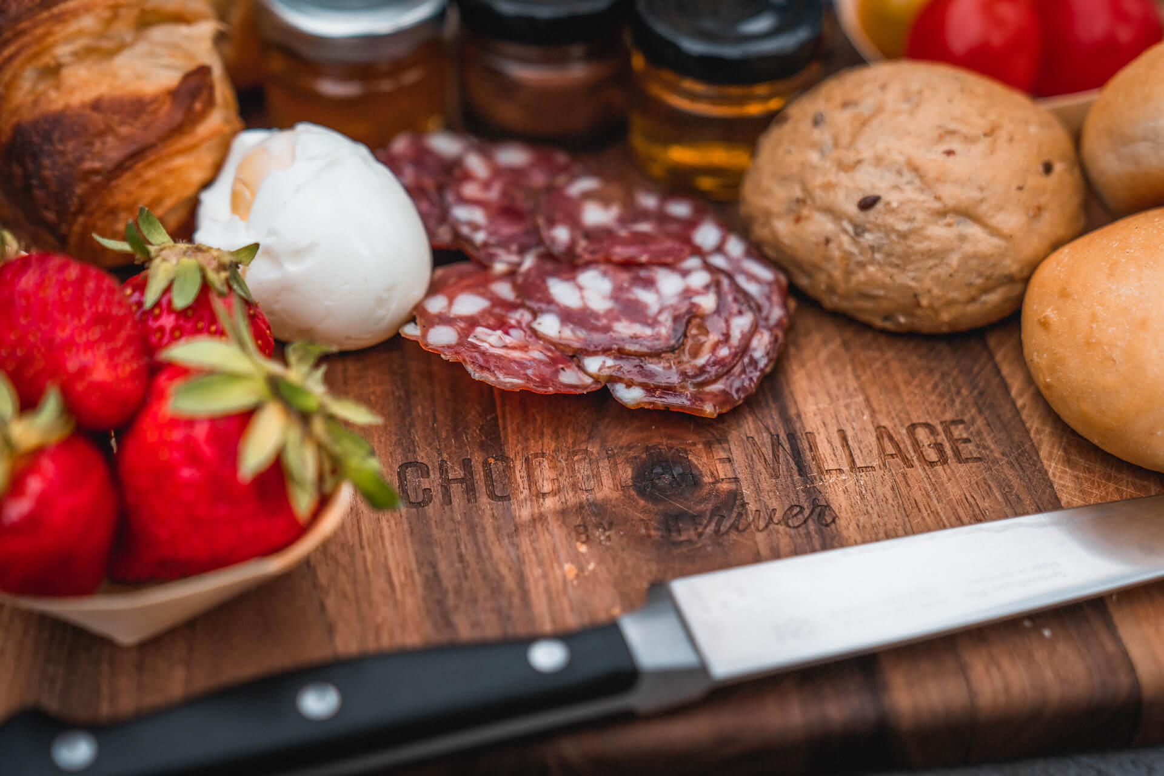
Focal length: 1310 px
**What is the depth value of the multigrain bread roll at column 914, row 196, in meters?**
0.252

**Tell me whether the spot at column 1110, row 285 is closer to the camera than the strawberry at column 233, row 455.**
nope

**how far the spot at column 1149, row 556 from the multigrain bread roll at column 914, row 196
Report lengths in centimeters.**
7.9

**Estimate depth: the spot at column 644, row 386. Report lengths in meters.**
0.243

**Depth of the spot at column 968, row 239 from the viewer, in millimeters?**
253

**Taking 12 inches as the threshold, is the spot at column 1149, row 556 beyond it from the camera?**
nope

